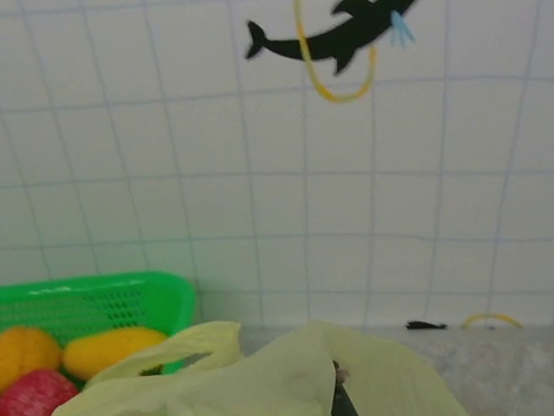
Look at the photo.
Depth reading at the spot at (323,38)? In millimetres, please. Digits only. Answer: 459
Which of the spot at (467,73) and the spot at (484,251) is the camera farther from? Answer: spot at (484,251)
I'd like the distance from the camera to the spot at (521,5). In millimetres, please. Digits only. Answer: 421
300 mm: is the spot at (536,170) farther than that from the camera? Answer yes or no. Answer: Yes.
How far away from the viewer does the spot at (112,73) sit? In millimetres, please. Digits only. Answer: 501
For the log: distance between the spot at (377,227) and the spot at (112,73)? In millimetres, please. Digits only. Answer: 325
